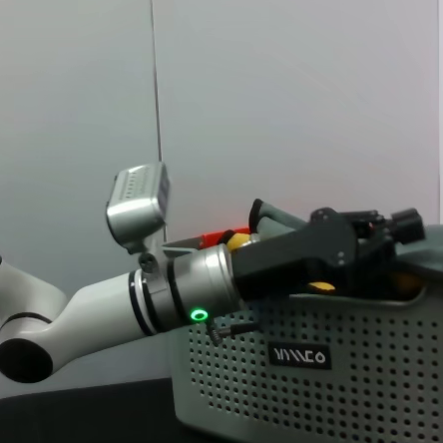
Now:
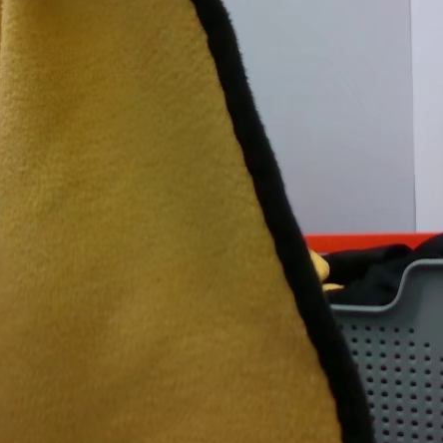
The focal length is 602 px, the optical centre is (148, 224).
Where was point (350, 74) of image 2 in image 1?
[377, 65]
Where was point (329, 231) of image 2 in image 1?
hidden
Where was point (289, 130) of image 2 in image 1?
[315, 121]
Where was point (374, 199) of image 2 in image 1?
[399, 189]
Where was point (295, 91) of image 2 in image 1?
[322, 83]
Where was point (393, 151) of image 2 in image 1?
[419, 142]
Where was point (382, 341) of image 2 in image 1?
[406, 334]
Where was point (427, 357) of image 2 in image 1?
out of view
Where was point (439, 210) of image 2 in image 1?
out of view
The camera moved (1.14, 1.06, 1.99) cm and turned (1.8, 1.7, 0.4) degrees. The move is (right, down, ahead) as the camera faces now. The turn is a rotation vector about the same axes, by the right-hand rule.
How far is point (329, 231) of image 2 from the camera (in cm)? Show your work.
In image 1: hidden, so can't triangulate
Depth by eye ≈ 80.6 cm
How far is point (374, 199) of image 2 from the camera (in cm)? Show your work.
In image 1: (399, 189)
Lens distortion: small
With the camera's turn undone = (399, 189) rotated by (-1.8, -1.7, -0.4) degrees = (378, 207)
Disparity in y = 207 - 199 = 8 px, too small to triangulate
Depth by eye ≈ 81.7 cm
